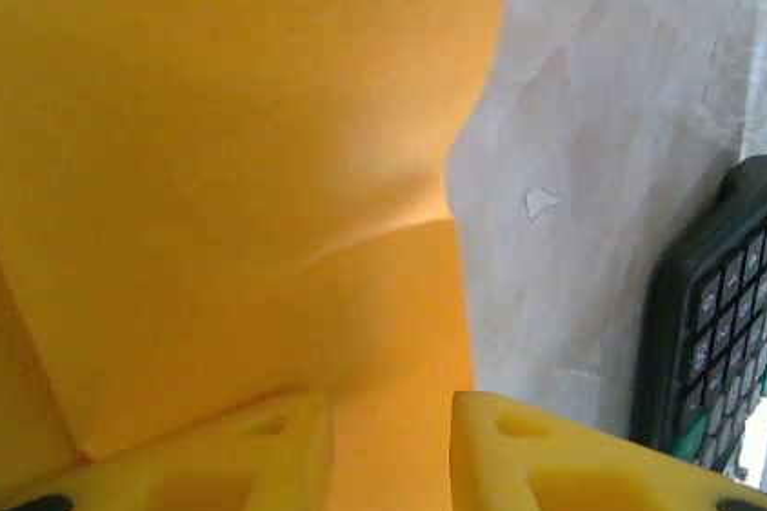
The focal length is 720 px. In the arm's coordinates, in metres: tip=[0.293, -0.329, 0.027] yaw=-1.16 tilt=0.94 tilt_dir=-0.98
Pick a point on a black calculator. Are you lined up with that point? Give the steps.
Black calculator: pixel (753, 284)
Going straight down, the gripper lands at: (347, 404)
Gap right in the picture ≈ 0.198 m
Gap up in the picture ≈ -0.057 m, after correcting for the viewing angle (in raw pixels, the point is above the landing spot)
Picture right, in the arm's axes = (cos(yaw), sin(yaw)) = (cos(-1.16), sin(-1.16)) = (0.399, -0.917)
Picture up, in the arm's axes = (-sin(yaw), cos(yaw)) = (0.917, 0.399)
Move = gap right × picture right + gap up × picture up = 0.198 × (0.399, -0.917) + (-0.057) × (0.917, 0.399) = (0.027, -0.204) m
Goal = tip + move = (0.293, -0.329) + (0.027, -0.204) = (0.320, -0.533) m
Length of the move = √(0.027² + (-0.204)²) = 0.206 m
Lined up (within 0.02 m)? 0.206 ≥ 0.02, so no
